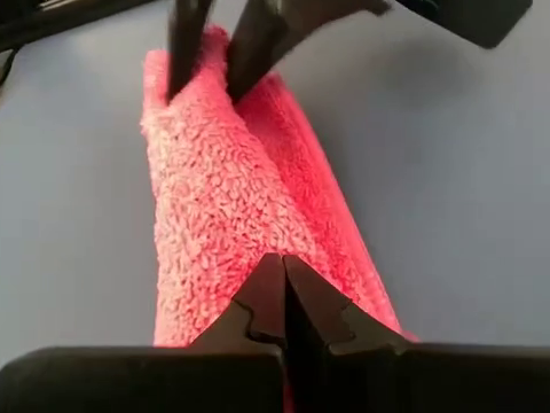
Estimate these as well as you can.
Out of the surface at <369, 210> and the surface at <484, 90>, which one is the farther away? The surface at <484, 90>.
Let me know the depth of the surface at <15, 96>. (Unit: m) About 0.262 m.
How far from the surface at <73, 240> is the surface at <484, 90> in m? About 0.194 m.
Which is the more distant of the surface at <356, 86> and the surface at <57, 20>? The surface at <57, 20>.
the depth at the surface at <344, 308> in m? About 0.073 m.
Looking at this photo, what's the depth of the surface at <73, 240> in m? About 0.164 m.
